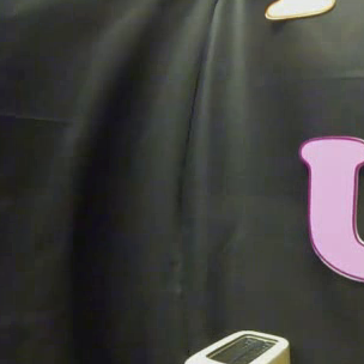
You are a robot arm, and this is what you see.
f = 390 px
Prompt: So how far away from us is the spot at x=125, y=21 in this picture in millimeters?
Response: 748 millimetres

Prompt: Which is closest to the camera between the spot at x=211, y=55 and the spot at x=272, y=180?
Response: the spot at x=272, y=180

Prompt: How far is it from the spot at x=211, y=55 over to the spot at x=125, y=21 in millimeters?
Response: 250 millimetres

Prompt: Range to the spot at x=297, y=296 in millimeters?
Response: 681 millimetres

Prompt: Depth of the spot at x=100, y=290 from the viewer in millimeters?
Response: 755 millimetres

Prompt: Between the spot at x=297, y=296 and the spot at x=145, y=335, what's the distance in millimeters?
Response: 370 millimetres

Prompt: Please tell me the depth of the spot at x=251, y=232 as seen from the camera. [millimeters]
Response: 771 millimetres

Prompt: How far from the spot at x=100, y=290 is the spot at x=251, y=232 in millimeters?
Response: 345 millimetres

